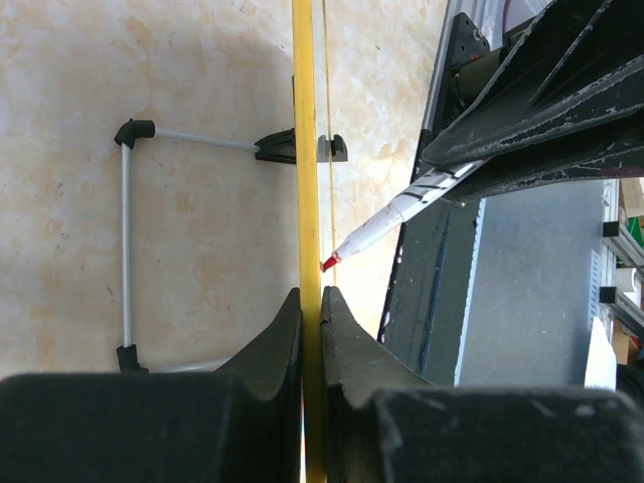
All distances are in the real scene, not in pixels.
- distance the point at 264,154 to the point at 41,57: 14.7 centimetres
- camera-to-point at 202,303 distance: 28.8 centimetres
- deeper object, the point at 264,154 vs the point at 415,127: The point at 415,127
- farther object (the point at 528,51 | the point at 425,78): The point at 425,78
